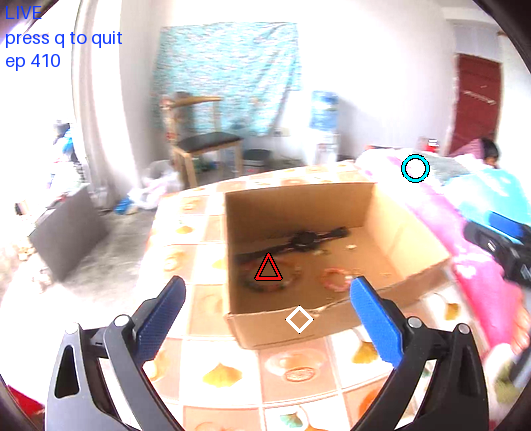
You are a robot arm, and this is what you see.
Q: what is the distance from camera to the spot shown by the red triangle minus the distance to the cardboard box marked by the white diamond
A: 16.0 cm
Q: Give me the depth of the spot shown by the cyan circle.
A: 58.1 cm
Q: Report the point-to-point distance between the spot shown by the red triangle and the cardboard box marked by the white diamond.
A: 16.3 cm
